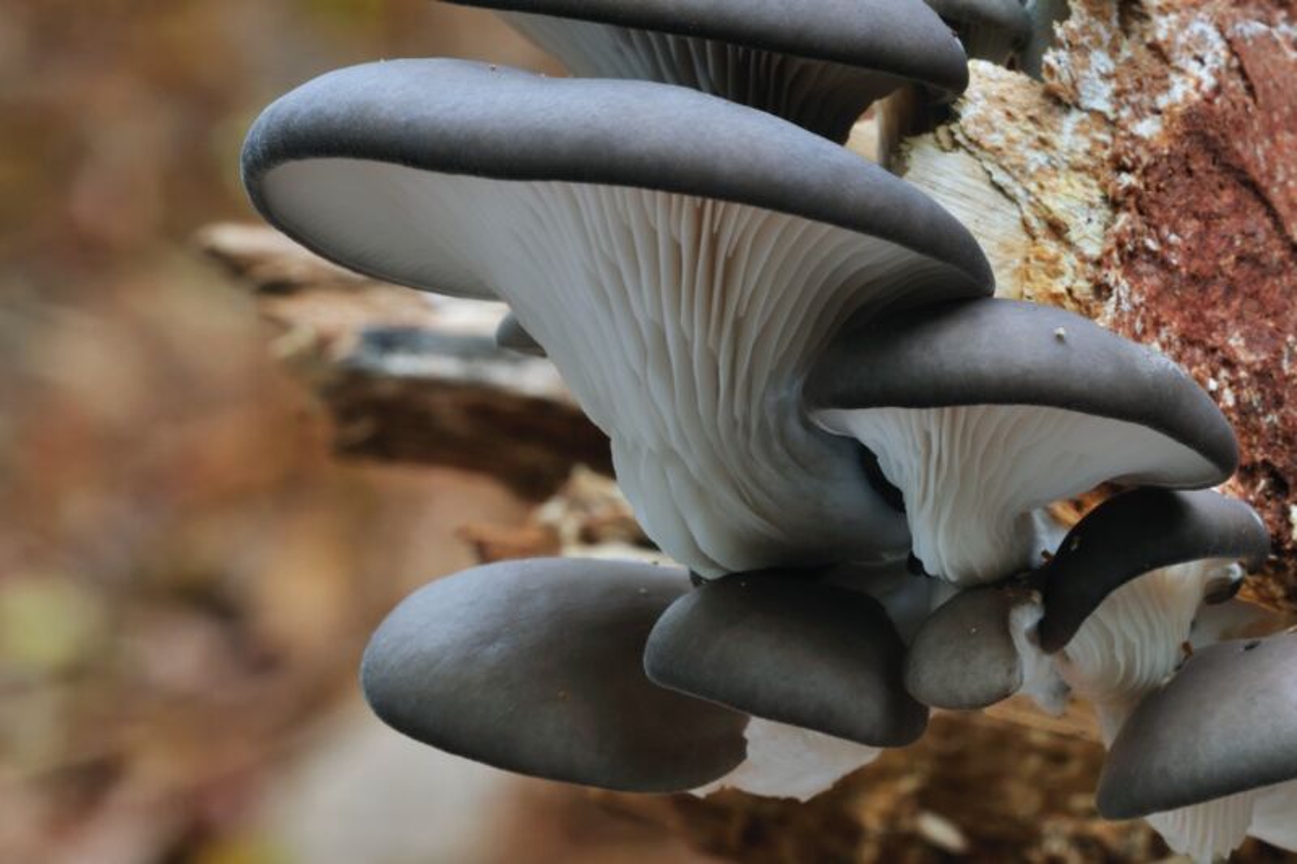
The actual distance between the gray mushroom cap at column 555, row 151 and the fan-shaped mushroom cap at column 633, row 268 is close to 4 cm.
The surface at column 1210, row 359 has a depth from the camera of 31 cm.
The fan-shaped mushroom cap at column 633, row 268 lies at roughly 27 cm from the camera.
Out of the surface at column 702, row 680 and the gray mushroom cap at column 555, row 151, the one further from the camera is the surface at column 702, row 680.
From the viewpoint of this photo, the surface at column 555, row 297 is 29 cm away.
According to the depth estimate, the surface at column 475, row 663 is 30 cm from the camera.
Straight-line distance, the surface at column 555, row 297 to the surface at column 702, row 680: 6 cm.
